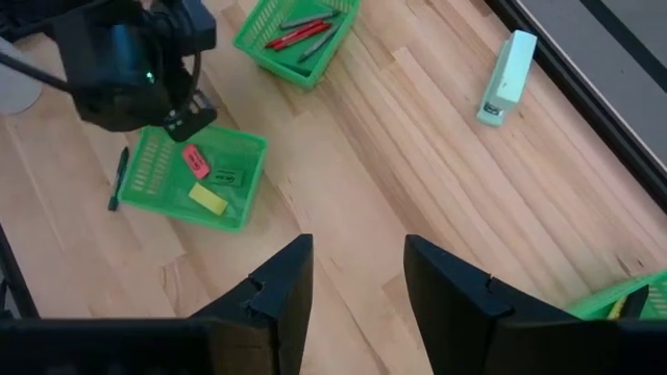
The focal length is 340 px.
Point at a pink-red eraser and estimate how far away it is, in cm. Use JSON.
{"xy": [198, 165], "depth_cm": 43.7}
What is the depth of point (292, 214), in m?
0.430
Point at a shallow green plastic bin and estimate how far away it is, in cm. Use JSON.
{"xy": [158, 182], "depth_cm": 43.4}
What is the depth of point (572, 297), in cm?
39.7
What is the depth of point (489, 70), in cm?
45.4
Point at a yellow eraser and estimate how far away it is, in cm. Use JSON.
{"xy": [202, 196], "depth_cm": 43.0}
